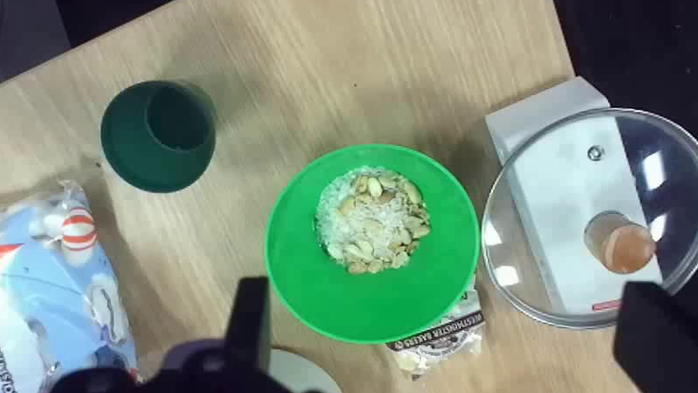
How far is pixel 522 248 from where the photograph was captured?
1.797 feet

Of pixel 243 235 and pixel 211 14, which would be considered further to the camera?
pixel 243 235

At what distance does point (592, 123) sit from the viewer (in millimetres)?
477

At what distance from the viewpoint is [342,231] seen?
20.91 inches

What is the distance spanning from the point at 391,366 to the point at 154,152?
0.927ft

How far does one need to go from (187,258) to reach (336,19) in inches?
9.08

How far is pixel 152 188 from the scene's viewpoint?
17.09 inches

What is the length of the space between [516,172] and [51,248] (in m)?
0.35

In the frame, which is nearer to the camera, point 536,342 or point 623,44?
point 536,342

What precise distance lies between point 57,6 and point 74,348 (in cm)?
82.0

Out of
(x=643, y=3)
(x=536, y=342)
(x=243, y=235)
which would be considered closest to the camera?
(x=243, y=235)

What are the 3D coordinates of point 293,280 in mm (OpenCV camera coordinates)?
(-42, 64, 484)

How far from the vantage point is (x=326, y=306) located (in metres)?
0.50

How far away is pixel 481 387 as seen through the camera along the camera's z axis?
0.59 meters

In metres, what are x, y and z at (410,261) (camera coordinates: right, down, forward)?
(0.052, 0.056, 0.544)

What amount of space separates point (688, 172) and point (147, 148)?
414mm

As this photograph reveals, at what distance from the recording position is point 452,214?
504 millimetres

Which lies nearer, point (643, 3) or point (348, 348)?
point (348, 348)

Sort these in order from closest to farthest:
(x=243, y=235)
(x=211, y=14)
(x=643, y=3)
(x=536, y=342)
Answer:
(x=211, y=14), (x=243, y=235), (x=536, y=342), (x=643, y=3)

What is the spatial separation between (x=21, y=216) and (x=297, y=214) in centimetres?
20.7

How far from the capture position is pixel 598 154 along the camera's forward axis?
1.560 ft

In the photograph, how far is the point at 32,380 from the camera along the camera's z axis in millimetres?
475

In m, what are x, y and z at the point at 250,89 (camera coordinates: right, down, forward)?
(-0.076, -0.083, 0.498)
